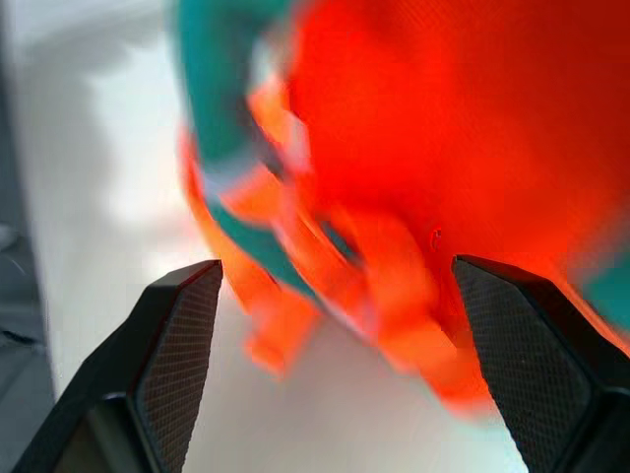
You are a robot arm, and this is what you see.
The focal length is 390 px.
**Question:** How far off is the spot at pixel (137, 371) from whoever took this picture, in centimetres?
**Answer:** 5.9 centimetres

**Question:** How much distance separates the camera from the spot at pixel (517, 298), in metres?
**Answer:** 0.072 metres

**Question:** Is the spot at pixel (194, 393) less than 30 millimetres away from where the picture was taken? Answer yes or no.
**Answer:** no

